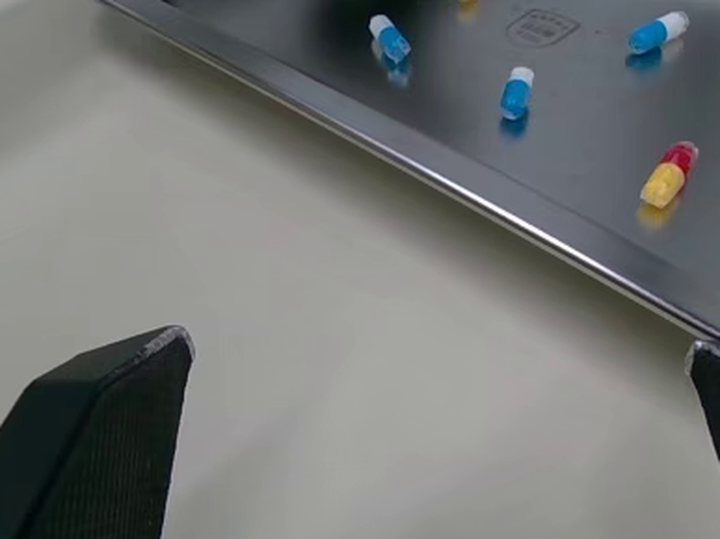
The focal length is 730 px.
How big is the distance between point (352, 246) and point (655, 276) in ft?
0.25

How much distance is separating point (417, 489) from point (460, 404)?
21mm

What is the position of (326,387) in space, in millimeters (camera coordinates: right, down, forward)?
(-7, 26, 158)

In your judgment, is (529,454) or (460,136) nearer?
(529,454)

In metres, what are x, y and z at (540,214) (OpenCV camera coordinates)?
(0.039, -0.012, 0.156)

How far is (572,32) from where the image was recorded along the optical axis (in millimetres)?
244

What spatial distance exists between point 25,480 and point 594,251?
116 millimetres

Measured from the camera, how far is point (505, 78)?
23.1cm

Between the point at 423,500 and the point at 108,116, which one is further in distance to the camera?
the point at 108,116

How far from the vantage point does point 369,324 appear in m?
0.17

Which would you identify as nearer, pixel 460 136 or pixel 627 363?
pixel 627 363

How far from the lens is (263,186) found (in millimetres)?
210

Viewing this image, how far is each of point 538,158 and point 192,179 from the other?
0.329 ft

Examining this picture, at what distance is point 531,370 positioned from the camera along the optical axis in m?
0.15

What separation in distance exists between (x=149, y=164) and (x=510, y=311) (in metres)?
0.12

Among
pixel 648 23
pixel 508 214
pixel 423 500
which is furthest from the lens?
pixel 648 23

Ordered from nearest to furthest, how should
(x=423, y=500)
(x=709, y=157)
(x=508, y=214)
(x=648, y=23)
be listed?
(x=423, y=500) < (x=508, y=214) < (x=709, y=157) < (x=648, y=23)

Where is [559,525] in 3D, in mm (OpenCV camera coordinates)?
(36, 47, 129)

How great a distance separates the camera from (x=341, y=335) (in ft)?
0.55

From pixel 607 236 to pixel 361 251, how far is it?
0.207 feet

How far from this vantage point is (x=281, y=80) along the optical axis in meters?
0.21

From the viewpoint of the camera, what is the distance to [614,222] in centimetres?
18.1

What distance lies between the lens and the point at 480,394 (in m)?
0.15
